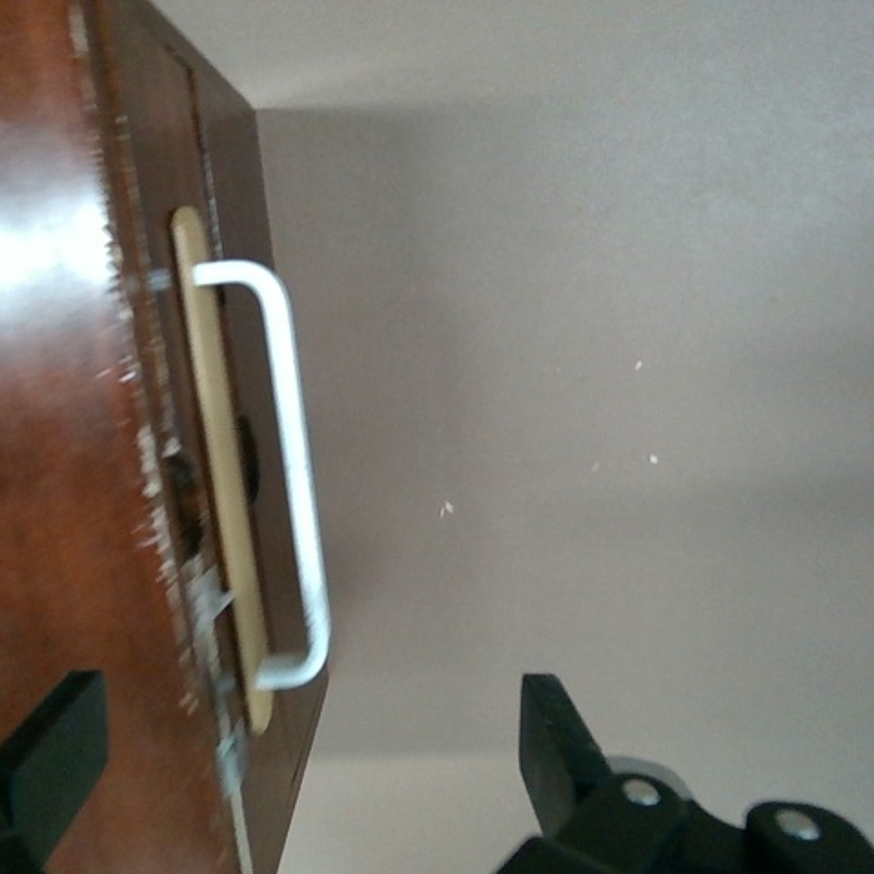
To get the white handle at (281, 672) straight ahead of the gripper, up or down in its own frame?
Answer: down
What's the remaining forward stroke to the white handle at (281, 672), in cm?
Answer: 10.8 cm
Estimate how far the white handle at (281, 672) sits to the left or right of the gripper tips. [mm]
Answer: left by 19 mm
